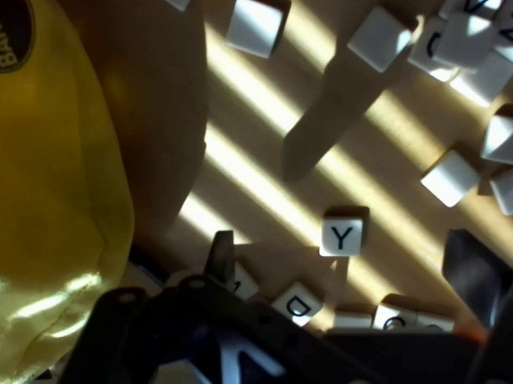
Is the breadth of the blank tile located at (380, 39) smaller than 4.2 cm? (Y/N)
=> Y
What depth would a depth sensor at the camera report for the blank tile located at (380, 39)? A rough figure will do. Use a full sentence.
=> The distance from the camera to the blank tile located at (380, 39) is 15 cm.
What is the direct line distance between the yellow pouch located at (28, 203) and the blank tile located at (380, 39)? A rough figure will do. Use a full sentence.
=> Taking depth into account, the yellow pouch located at (28, 203) and the blank tile located at (380, 39) are 14 cm apart.
